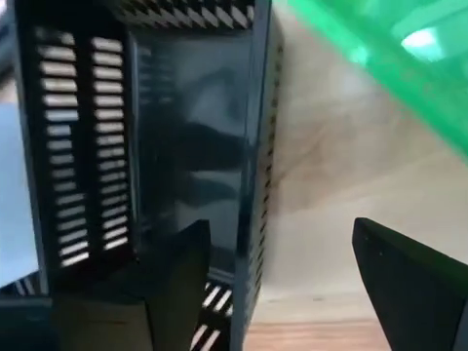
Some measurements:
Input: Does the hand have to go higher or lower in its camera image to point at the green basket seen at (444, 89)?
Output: up
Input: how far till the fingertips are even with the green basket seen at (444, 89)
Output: about 1.7 cm
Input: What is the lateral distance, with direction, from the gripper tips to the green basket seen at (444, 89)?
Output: right 5.7 cm
